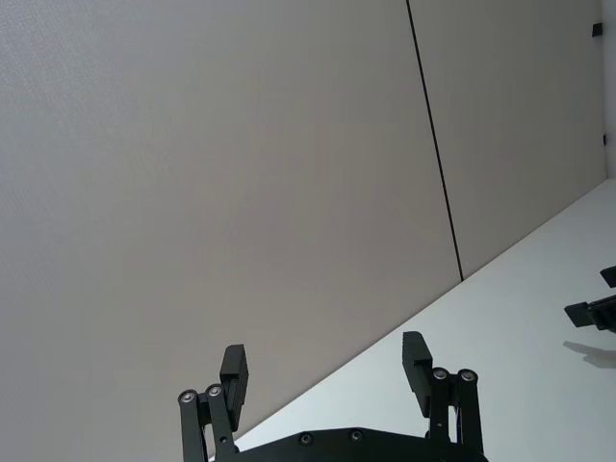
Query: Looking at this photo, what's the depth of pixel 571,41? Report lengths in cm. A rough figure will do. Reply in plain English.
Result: Roughly 56 cm.
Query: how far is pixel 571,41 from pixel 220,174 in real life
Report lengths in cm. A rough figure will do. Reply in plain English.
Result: They're about 57 cm apart.
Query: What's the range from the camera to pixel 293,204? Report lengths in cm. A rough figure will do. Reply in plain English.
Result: 37 cm from the camera.
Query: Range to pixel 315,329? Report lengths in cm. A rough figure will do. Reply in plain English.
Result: Roughly 40 cm from the viewpoint.
